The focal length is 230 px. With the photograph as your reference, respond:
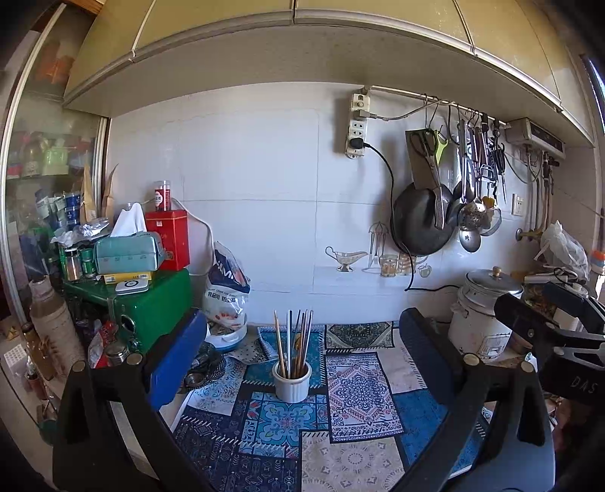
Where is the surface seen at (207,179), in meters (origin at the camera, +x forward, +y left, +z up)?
(0.686, 0.310, 0.208)

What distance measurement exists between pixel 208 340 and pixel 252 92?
77.1 cm

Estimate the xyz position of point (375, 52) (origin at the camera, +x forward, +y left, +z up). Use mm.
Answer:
(385, -169, 446)

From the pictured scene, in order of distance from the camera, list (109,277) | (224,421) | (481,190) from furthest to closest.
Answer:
1. (481,190)
2. (109,277)
3. (224,421)

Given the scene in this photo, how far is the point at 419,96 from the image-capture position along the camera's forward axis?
53.2cm

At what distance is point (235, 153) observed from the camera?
665mm

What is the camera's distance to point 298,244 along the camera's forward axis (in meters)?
0.72

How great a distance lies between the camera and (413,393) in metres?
0.49

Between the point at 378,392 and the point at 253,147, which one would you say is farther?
the point at 253,147

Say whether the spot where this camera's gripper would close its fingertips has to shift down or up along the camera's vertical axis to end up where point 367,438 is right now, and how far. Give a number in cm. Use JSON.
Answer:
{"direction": "down", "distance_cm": 39.6}

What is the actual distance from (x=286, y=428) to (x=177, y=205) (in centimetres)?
73.2

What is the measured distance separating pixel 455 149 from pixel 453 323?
59.7 cm

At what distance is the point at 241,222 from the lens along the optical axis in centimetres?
71.2

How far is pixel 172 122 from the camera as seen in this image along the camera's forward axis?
0.64 meters

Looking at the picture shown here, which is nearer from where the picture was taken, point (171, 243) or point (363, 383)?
point (363, 383)

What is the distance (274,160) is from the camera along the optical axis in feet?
2.19

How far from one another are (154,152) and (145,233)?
33.6cm

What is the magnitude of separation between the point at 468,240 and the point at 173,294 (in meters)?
0.94

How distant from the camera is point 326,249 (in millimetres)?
720

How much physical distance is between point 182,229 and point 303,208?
398 mm

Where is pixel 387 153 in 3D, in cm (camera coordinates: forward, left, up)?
(64.3, -25.8, 27.9)

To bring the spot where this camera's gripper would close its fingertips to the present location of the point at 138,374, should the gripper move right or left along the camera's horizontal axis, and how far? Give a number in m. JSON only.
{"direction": "left", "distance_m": 0.060}

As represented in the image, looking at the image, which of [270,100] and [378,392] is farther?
[270,100]

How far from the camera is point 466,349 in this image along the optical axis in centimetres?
55.9

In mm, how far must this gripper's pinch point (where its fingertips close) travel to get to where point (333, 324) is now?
693

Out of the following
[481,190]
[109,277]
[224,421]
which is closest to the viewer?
[224,421]

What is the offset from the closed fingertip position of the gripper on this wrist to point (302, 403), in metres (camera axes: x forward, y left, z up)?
(0.353, 0.001, -0.364)
